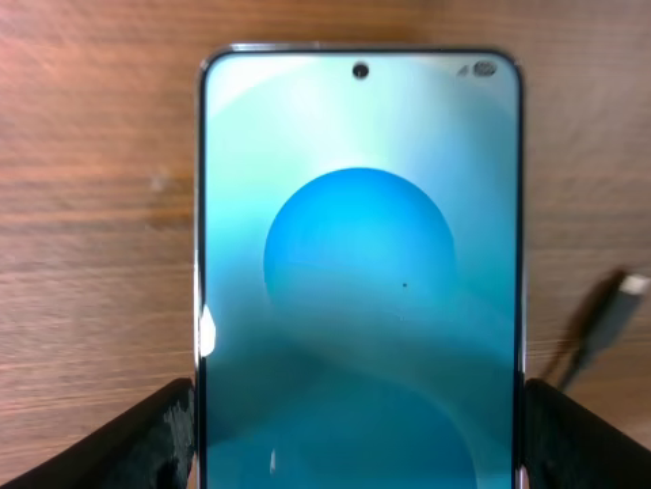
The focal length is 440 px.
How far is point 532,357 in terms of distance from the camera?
6.48 inches

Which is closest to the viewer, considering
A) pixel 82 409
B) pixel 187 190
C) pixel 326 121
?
pixel 326 121

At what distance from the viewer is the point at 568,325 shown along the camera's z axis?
159mm

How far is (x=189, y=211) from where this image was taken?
11.9 centimetres

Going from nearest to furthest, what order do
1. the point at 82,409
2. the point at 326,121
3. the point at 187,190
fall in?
the point at 326,121, the point at 187,190, the point at 82,409

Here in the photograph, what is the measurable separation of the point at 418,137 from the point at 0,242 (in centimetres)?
10.7

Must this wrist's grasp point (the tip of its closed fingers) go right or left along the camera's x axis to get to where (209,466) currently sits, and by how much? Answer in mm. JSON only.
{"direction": "left", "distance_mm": 32}

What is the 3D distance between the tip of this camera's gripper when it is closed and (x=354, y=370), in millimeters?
8

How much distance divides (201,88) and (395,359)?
0.069 metres

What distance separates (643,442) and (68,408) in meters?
0.253

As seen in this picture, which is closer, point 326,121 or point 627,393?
point 326,121

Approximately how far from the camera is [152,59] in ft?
0.333

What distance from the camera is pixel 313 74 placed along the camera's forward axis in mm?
91

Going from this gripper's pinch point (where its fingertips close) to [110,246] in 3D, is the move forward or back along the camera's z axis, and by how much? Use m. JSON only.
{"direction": "forward", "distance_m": 0.027}

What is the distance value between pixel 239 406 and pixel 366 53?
7.8 centimetres

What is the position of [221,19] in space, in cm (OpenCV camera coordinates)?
(-2.3, -5.0, 9.9)

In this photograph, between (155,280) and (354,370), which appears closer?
(354,370)

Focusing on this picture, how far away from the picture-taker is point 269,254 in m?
0.093

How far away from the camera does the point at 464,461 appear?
92 millimetres

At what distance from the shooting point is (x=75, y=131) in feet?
0.351

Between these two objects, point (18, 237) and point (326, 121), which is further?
point (18, 237)

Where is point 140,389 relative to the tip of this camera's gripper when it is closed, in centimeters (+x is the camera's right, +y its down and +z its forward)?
(-6.7, 1.2, 5.1)

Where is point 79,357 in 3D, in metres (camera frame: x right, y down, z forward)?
(-0.073, 0.034, 0.138)

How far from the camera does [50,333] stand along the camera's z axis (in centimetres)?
13.2

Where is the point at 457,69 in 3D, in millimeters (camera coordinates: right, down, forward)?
(28, -36, 90)

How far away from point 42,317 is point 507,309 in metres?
0.124

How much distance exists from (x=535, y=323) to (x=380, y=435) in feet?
0.299
